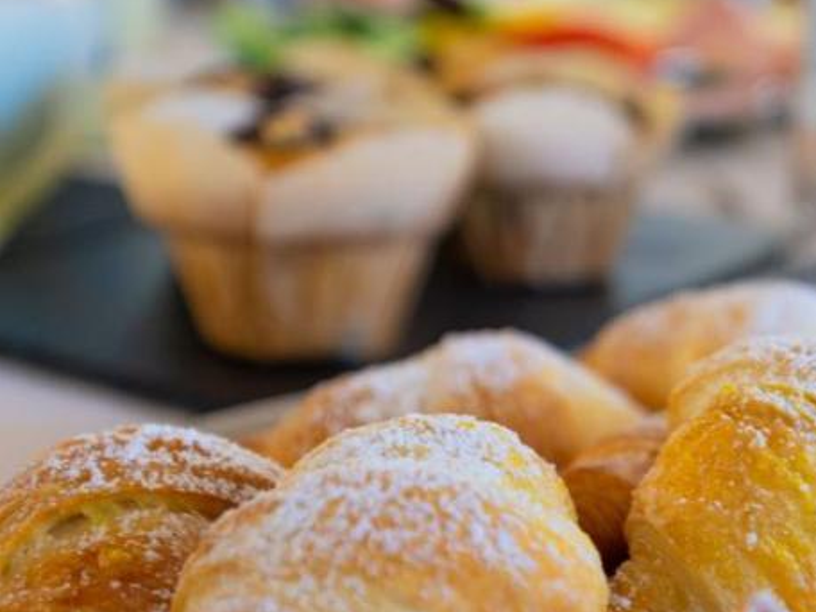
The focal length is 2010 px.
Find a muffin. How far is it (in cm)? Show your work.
Pixel: (297, 199)
Edges: (122, 176), (453, 213)
Size in pixels = √((453 − 122)² + (213 − 176)²) = 333 px
Physical size ≈ 7.5 cm
Distance = focal length × physical size / size in pixels = 2010 × 7.5 / 333 = 45.3 cm
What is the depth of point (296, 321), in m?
0.454
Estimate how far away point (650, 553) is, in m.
0.276
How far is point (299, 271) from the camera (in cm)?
44.7
